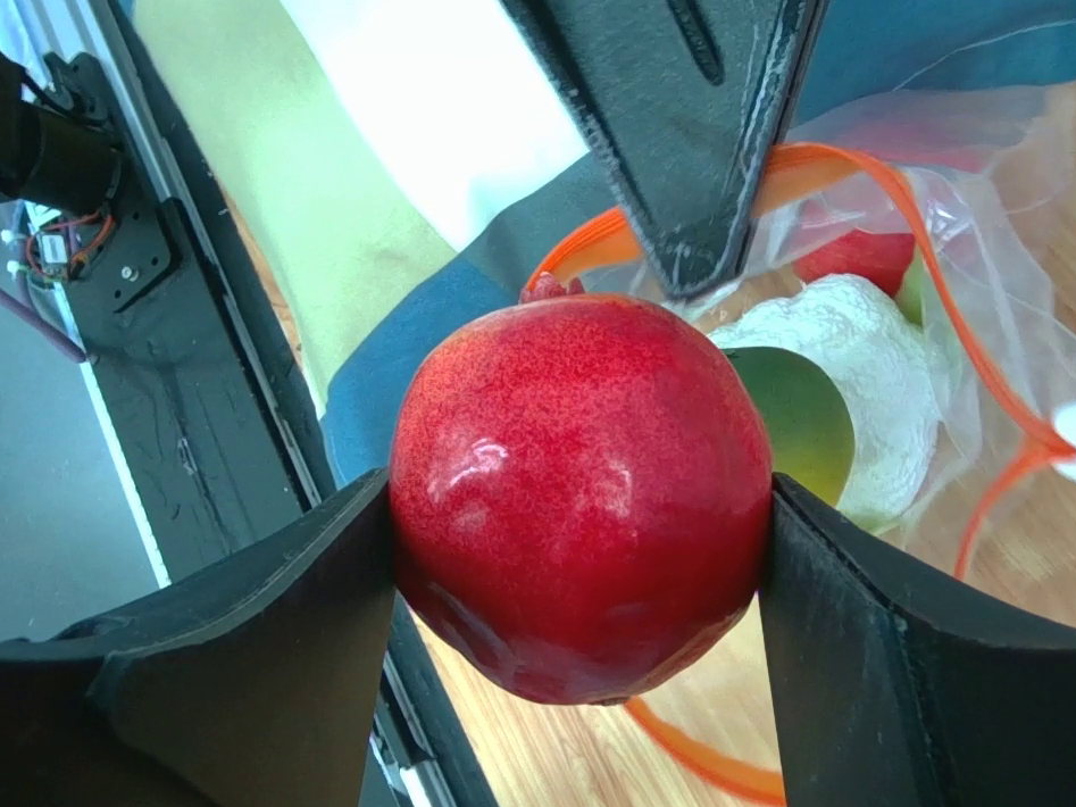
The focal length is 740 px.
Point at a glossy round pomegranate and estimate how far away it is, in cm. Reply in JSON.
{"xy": [580, 494], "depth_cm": 10.9}
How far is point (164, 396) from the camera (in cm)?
50.1
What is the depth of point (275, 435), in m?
0.473
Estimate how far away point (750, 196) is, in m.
0.121
